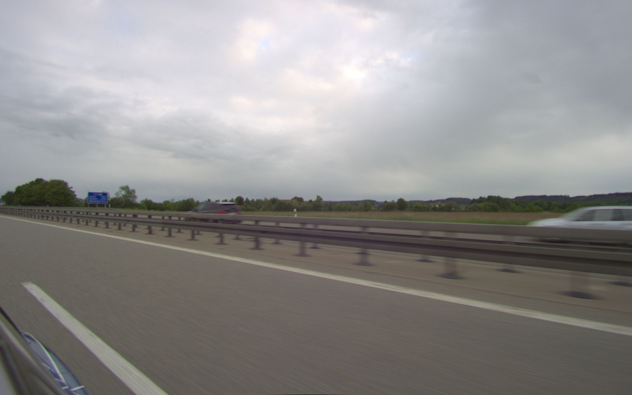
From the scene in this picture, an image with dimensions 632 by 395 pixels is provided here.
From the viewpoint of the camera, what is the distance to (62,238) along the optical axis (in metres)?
13.8

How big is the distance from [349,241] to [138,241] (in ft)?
28.5

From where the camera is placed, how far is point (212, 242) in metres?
12.0

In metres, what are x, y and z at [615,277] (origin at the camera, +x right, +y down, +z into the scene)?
(6.27, 1.64, 6.78)

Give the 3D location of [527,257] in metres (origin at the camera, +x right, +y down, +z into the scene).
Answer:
(3.50, 0.96, 5.31)

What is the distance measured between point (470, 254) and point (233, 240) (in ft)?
32.4

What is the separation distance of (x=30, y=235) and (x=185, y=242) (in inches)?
369

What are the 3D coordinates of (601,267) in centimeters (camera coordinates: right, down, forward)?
(416, 99, 470)

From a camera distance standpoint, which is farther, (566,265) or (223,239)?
(223,239)

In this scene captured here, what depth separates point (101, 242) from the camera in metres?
12.1

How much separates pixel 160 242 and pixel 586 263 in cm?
1192

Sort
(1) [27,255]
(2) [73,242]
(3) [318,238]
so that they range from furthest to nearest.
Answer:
(2) [73,242] > (1) [27,255] > (3) [318,238]

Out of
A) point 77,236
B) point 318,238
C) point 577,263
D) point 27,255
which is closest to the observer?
point 577,263

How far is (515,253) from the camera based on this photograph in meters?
5.48

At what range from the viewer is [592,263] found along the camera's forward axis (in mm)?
4768

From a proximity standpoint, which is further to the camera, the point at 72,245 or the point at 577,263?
the point at 72,245

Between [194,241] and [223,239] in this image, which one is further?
[223,239]

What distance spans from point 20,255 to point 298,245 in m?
8.33

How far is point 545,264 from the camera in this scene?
203 inches

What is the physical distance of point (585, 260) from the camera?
4.86m

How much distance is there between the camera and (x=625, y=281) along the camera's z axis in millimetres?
6143

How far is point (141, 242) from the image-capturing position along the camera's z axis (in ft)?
38.6

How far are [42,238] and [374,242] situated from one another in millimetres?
14248
